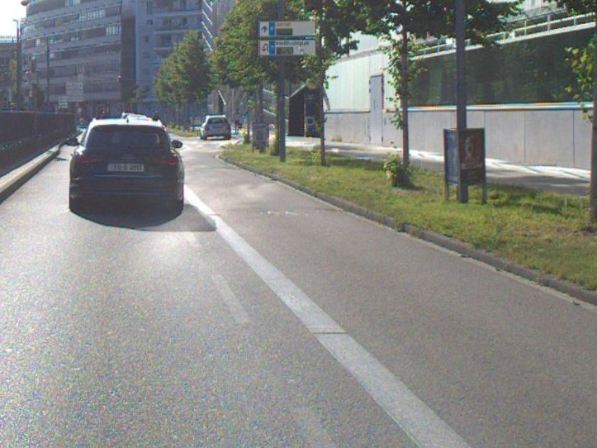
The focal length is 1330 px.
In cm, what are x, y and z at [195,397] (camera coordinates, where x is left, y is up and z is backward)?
(57, -91, -743)

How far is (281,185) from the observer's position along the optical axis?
99.1 ft

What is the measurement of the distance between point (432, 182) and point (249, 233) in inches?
446

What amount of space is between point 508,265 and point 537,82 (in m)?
35.2

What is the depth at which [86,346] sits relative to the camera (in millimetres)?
8806

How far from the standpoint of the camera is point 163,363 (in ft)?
27.8

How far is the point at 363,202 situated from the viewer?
22.6 m

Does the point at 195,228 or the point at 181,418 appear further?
the point at 195,228

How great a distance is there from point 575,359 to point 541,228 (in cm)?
863

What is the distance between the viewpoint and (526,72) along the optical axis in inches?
1911

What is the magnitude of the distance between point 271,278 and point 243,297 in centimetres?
138

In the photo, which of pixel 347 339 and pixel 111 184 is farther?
pixel 111 184

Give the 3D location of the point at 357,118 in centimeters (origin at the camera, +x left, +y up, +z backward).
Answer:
(-258, 447, -5992)

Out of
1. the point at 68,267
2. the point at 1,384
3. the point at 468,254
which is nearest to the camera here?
the point at 1,384

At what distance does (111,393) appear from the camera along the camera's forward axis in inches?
297

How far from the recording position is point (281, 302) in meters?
11.2

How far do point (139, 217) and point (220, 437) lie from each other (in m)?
14.0

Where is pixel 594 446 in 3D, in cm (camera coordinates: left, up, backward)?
(-140, -101, -671)

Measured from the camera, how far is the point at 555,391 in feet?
26.0

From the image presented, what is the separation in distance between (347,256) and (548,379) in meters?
6.98

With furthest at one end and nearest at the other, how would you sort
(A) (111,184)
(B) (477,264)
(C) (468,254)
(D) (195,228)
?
(A) (111,184) → (D) (195,228) → (C) (468,254) → (B) (477,264)

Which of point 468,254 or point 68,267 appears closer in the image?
point 68,267

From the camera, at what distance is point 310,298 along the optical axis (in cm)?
1151
